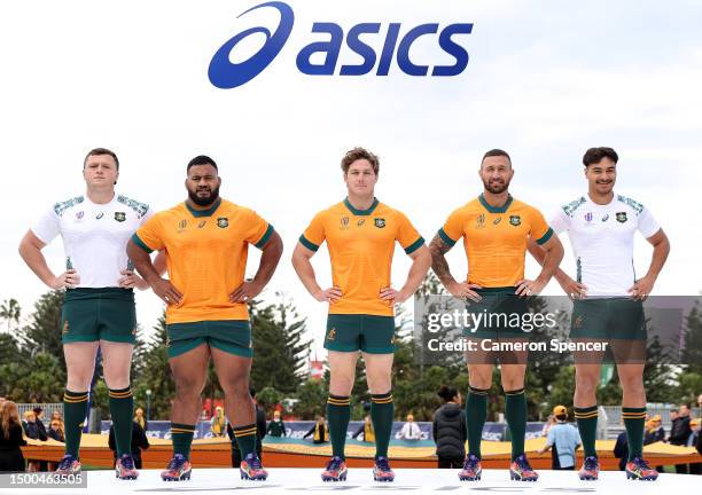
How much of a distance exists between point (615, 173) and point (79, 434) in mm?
5880

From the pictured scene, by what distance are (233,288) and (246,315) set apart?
1.03 feet

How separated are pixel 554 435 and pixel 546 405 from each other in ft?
186

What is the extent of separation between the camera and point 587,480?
988 cm

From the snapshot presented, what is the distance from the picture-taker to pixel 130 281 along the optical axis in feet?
31.8

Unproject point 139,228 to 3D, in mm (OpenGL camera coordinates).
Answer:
(-1998, 179, -9586)

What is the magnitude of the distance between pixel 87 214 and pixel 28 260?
0.77m

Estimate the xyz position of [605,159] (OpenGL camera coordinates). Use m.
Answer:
(2.52, 0.87, -10.05)

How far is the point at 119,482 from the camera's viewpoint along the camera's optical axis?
31.0ft

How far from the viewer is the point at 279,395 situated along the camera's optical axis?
78.6 m

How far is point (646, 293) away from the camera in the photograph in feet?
33.0

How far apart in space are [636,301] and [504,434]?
32738 mm

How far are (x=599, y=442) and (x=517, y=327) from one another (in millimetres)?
19598

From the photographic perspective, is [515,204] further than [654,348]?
No

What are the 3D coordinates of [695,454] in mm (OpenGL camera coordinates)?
(7486, -4497, -22047)

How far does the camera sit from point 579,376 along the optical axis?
9.98 metres

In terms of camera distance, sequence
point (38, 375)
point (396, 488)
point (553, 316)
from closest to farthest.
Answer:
point (396, 488) < point (553, 316) < point (38, 375)

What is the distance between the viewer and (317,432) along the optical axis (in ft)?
109

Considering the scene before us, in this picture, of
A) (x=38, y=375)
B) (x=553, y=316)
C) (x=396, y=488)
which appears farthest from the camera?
(x=38, y=375)

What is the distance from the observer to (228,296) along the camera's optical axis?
9266 millimetres

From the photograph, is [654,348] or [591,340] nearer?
[591,340]

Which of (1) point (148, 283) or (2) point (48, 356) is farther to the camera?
(2) point (48, 356)

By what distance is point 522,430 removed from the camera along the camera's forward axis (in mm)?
9977
